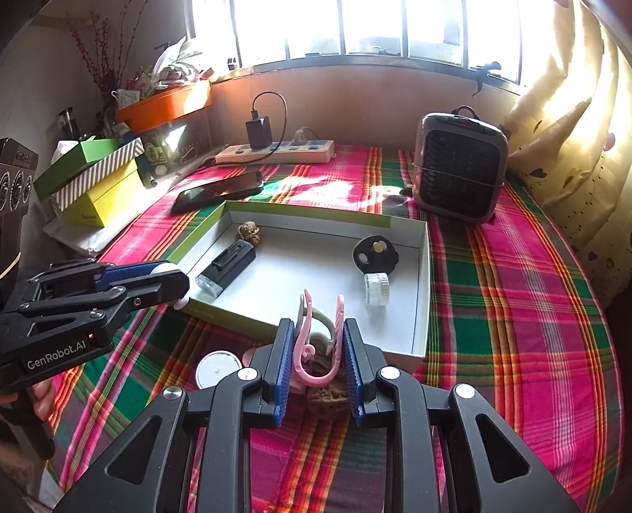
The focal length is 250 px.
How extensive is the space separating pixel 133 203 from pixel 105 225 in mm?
83

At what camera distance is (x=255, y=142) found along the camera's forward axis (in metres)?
0.475

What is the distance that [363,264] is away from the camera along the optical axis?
0.221 m

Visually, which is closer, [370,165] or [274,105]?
[370,165]

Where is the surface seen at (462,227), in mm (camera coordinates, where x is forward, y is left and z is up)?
(279, -188, 39)

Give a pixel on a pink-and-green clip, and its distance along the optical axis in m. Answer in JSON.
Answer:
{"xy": [317, 339], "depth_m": 0.116}

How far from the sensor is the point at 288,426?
0.139m

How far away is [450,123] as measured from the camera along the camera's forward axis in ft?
0.728

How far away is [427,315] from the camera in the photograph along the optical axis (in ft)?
0.506

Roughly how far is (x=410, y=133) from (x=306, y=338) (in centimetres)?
54.2

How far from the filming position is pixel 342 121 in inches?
20.74

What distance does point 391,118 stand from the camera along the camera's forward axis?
0.485m

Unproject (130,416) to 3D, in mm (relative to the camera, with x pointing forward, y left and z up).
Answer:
(133, 158, -134)

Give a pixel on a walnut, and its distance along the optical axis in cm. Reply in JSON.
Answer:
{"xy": [326, 396], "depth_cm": 13.4}

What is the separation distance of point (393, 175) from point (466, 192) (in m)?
0.167

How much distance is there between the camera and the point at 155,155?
0.523 metres

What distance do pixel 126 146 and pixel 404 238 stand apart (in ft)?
1.726

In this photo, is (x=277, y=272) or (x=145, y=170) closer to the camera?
(x=277, y=272)

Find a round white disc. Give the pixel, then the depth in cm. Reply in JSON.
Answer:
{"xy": [218, 370], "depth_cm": 14.1}

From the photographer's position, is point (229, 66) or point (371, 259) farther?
point (229, 66)
